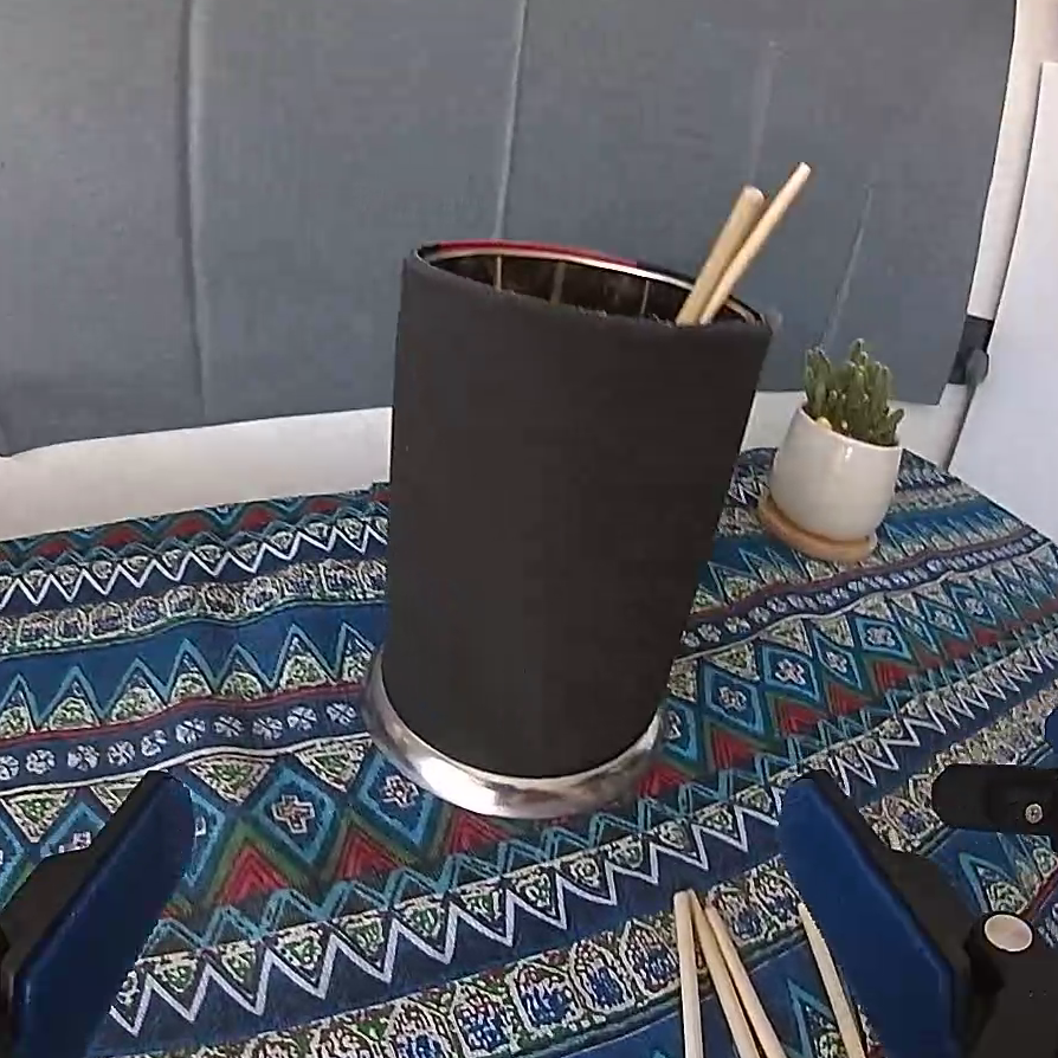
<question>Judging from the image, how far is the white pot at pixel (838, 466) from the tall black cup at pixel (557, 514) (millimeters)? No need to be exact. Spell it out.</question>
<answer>Two hundred seventy-six millimetres</answer>
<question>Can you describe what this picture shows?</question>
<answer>A dark cylindrical container with thin wooden sticks in it stands on a colourful zigzag-patterned tablecloth, with a small potted plant behind it, more sticks in front and blue gripper fingers at the edges.</answer>
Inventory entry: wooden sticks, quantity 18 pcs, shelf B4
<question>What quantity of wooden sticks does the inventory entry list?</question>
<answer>18 pcs</answer>
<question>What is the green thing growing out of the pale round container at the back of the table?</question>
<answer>It is a small succulent plant.</answer>
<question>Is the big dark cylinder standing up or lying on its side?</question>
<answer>It is standing upright.</answer>
